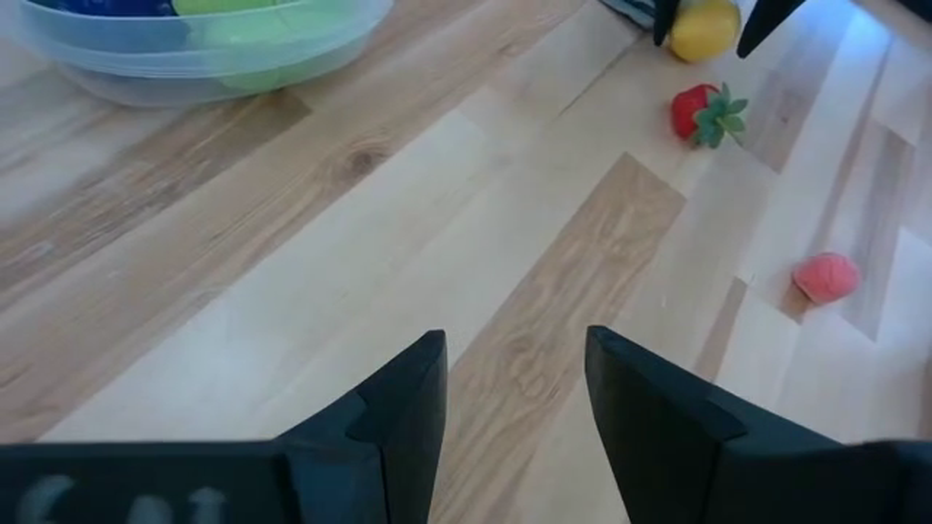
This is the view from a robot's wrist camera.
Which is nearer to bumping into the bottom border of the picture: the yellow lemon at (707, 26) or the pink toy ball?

The pink toy ball

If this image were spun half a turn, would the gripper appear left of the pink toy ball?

No

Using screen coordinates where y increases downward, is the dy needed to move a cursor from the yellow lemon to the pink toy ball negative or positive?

Positive

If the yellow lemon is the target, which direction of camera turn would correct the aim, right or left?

Right

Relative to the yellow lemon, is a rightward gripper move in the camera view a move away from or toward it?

Toward

